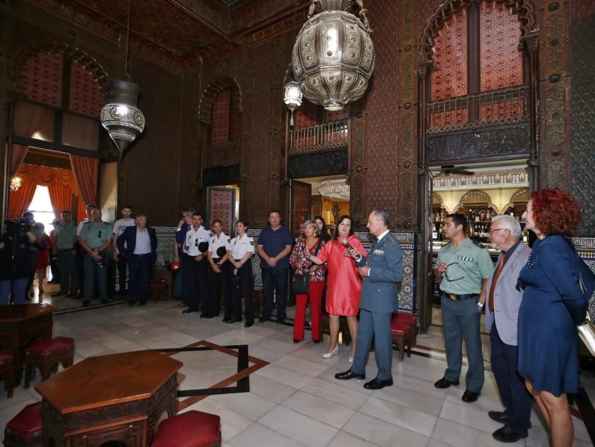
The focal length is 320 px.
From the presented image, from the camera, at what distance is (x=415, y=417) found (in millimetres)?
2659

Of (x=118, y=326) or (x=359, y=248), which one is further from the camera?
(x=118, y=326)

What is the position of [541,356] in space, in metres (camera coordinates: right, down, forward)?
(1.41, 0.77, 1.81)

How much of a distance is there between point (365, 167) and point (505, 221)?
3590 mm

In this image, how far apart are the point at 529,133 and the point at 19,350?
22.3 ft

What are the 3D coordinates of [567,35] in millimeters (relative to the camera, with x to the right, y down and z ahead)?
(3823, -2654, 4400)

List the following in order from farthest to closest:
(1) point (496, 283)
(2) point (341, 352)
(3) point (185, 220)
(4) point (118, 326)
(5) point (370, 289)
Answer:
(3) point (185, 220)
(4) point (118, 326)
(2) point (341, 352)
(5) point (370, 289)
(1) point (496, 283)

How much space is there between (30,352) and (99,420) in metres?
1.99

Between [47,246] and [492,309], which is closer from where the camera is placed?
[492,309]

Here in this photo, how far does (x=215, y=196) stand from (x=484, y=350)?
6.81 metres

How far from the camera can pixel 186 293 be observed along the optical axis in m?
6.38

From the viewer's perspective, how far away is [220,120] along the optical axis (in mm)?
8702

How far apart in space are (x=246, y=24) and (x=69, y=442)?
8140 mm

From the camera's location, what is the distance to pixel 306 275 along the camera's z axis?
4518 millimetres

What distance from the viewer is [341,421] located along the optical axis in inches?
103

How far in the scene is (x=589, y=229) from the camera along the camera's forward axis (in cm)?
416

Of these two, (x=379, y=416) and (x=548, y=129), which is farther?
(x=548, y=129)

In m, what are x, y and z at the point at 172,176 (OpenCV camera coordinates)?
(-3.40, -1.28, 8.81)

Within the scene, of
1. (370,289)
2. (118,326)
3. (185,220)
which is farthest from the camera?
(185,220)

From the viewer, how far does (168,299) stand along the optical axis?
721cm

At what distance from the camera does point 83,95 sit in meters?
7.45

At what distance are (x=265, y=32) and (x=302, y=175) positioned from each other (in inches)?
138

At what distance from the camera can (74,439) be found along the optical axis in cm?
169
